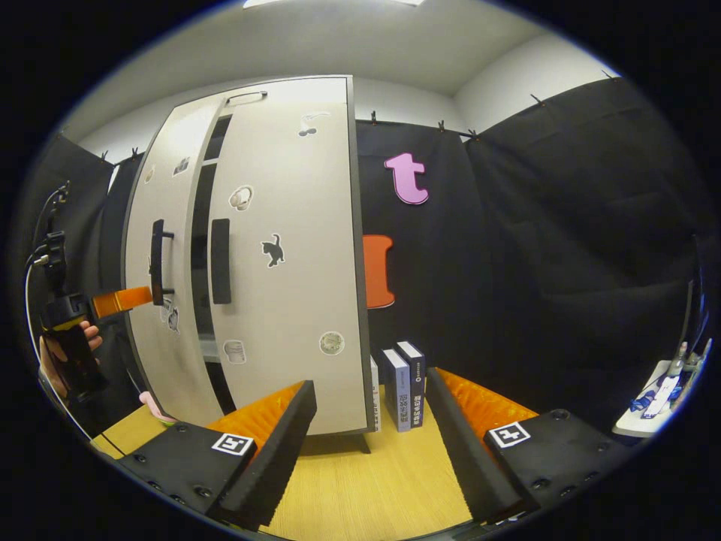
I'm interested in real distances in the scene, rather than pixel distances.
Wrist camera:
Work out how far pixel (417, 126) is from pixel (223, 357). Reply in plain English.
About 1476 mm apart.
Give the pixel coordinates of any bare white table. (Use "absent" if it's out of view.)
absent
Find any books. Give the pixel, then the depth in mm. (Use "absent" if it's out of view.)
(403, 388), 614 mm
